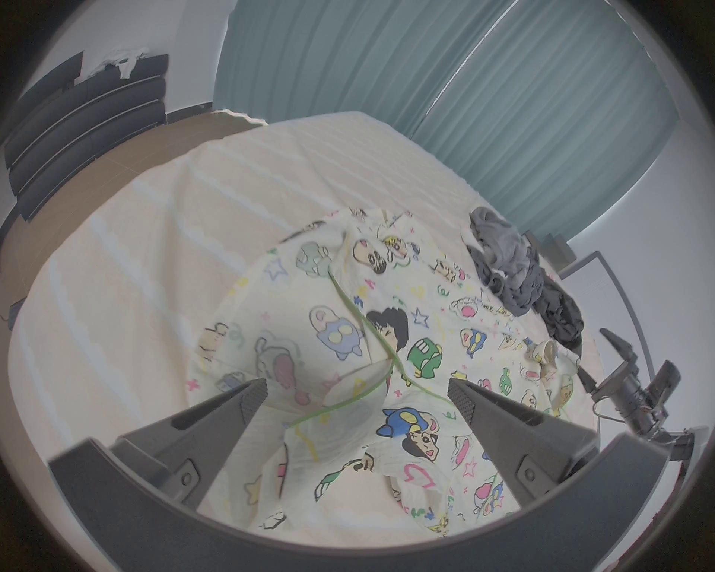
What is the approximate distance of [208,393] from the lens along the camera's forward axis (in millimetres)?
99

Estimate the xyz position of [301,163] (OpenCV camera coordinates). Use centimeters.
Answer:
(-9.8, -21.8, 30.0)

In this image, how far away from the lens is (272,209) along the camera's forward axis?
0.219 meters

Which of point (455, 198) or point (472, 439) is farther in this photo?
point (455, 198)

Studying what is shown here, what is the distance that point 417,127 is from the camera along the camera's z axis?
1002mm

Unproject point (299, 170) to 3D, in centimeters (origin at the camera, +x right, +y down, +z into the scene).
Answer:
(-9.5, -19.2, 28.5)

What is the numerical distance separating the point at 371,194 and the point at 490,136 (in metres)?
1.290

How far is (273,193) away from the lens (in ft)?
0.771

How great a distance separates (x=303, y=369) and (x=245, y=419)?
68 millimetres

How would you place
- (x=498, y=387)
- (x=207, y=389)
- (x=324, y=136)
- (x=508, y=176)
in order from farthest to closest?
(x=508, y=176)
(x=324, y=136)
(x=498, y=387)
(x=207, y=389)

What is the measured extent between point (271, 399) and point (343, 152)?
0.490 metres

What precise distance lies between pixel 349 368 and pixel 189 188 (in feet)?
0.924

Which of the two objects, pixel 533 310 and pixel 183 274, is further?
pixel 533 310

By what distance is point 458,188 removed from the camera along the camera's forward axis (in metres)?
0.732

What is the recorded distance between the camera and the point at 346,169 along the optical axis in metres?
0.358

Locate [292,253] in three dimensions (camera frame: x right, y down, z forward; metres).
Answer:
(-0.068, -0.035, 0.197)

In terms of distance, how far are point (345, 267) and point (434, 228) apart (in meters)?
0.273

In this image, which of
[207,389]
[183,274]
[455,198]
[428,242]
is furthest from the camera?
[455,198]

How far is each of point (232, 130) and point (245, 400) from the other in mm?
1764

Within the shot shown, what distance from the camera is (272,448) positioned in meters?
0.092

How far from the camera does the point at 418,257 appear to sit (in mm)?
290

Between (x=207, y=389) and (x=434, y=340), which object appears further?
(x=434, y=340)

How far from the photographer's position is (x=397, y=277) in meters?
0.236
